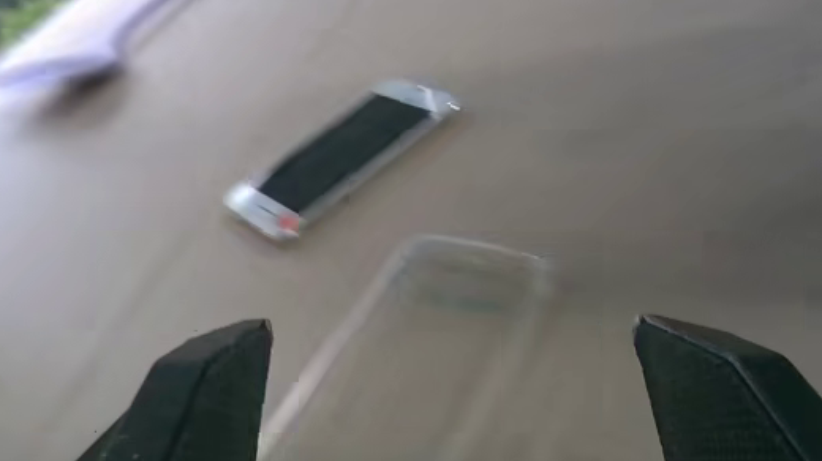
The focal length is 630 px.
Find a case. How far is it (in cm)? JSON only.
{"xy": [408, 392], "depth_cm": 19.6}
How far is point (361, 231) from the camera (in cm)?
25.4
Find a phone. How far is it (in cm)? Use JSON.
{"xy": [342, 157], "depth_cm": 28.7}
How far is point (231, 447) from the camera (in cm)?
8.0
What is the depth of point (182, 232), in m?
0.29
